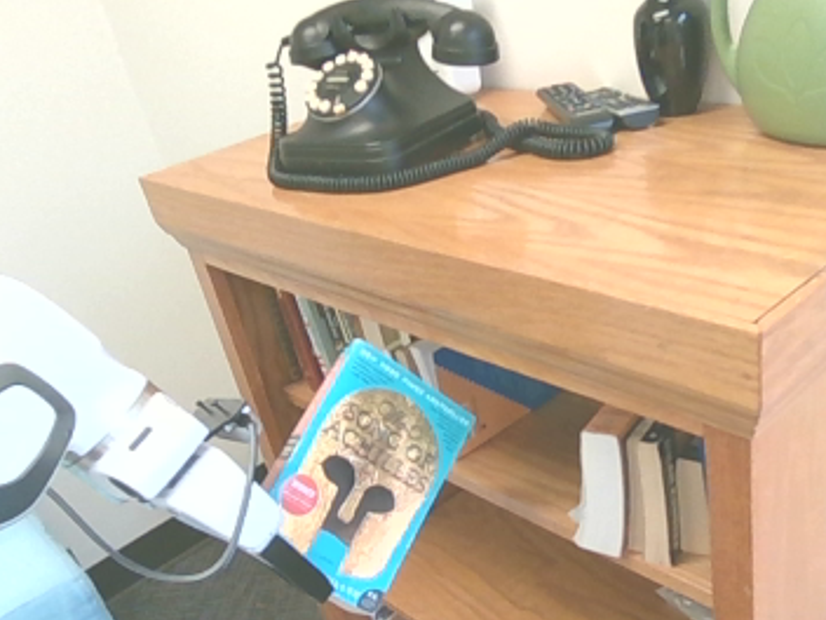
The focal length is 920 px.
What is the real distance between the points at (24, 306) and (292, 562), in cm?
27.5
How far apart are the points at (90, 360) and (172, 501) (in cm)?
11.7
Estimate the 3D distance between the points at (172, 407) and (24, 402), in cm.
9.9
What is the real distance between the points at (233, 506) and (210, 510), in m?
0.02
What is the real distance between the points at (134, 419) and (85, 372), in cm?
4.6
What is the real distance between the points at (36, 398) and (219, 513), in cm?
13.8
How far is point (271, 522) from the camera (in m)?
0.66
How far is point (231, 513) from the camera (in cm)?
64.4
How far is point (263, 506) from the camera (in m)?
0.66
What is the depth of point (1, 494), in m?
0.57
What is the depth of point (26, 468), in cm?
58.4
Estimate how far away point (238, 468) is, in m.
0.65
